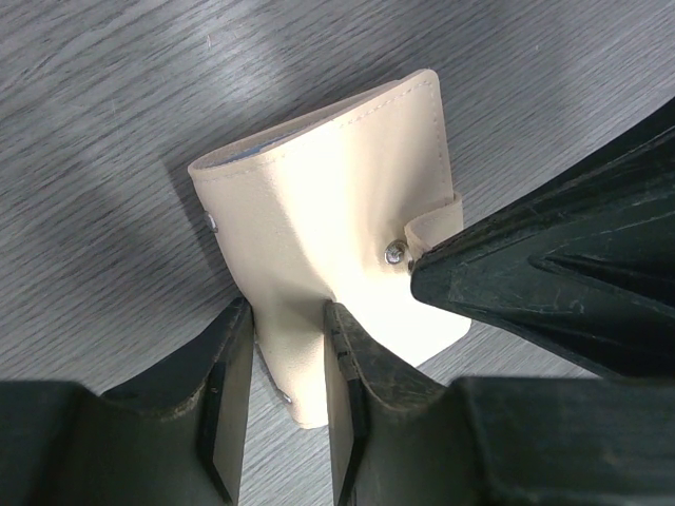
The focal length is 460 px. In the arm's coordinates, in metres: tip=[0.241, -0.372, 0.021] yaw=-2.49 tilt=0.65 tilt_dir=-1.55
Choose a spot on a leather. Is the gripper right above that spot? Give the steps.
Leather: pixel (328, 187)
Going straight down, the gripper lands at: (283, 310)
Offset right in the picture ≈ 0.008 m
Offset up in the picture ≈ 0.043 m
Picture right, in the arm's axes = (cos(yaw), sin(yaw)) = (cos(-2.49), sin(-2.49)) = (-0.795, -0.606)
Picture up, in the arm's axes = (-sin(yaw), cos(yaw)) = (0.606, -0.795)
Move = offset right × picture right + offset up × picture up = 0.008 × (-0.795, -0.606) + 0.043 × (0.606, -0.795) = (0.020, -0.039) m
Target = tip + move = (0.241, -0.372) + (0.020, -0.039) = (0.261, -0.411) m
Distance to move = √(0.020² + (-0.039)²) = 0.044 m
Lined up (within 0.02 m)? 0.044 ≥ 0.02, so no
